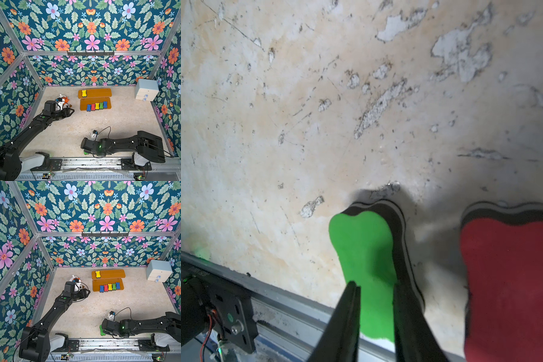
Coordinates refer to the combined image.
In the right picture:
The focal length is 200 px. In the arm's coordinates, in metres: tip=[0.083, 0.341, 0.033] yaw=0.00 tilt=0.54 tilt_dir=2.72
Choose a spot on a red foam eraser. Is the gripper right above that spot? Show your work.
Red foam eraser: at (519, 275)
Spot straight below the gripper: (375, 284)
Error right in the picture ≈ 0.055 m
Error up in the picture ≈ 0.023 m
Picture right, in the arm's axes = (cos(yaw), sin(yaw)) = (cos(0.00), sin(0.00)) = (1.000, 0.000)
Picture up, in the arm's axes = (-sin(yaw), cos(yaw)) = (0.000, 1.000)
Move = error right * picture right + error up * picture up = 0.055 * (1.000, 0.000) + 0.023 * (0.000, 1.000) = (0.055, 0.023) m
New position = tip + move = (0.083, 0.341) + (0.055, 0.023) = (0.138, 0.364) m
Distance to move = sqrt(0.055^2 + 0.023^2) = 0.060 m
Lined up (within 0.02 m)? 0.060 >= 0.02, so no
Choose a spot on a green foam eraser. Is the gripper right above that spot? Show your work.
Green foam eraser: at (362, 251)
Spot straight below the gripper: (375, 284)
Error right in the picture ≈ -0.008 m
Error up in the picture ≈ 0.014 m
Picture right, in the arm's axes = (cos(yaw), sin(yaw)) = (cos(0.00), sin(0.00)) = (1.000, 0.000)
Picture up, in the arm's axes = (-sin(yaw), cos(yaw)) = (0.000, 1.000)
Move = error right * picture right + error up * picture up = -0.008 * (1.000, 0.000) + 0.014 * (0.000, 1.000) = (-0.008, 0.014) m
New position = tip + move = (0.083, 0.341) + (-0.008, 0.014) = (0.075, 0.355) m
Distance to move = sqrt((-0.008)^2 + 0.014^2) = 0.016 m
Lined up (within 0.02 m)? 0.016 < 0.02, so yes
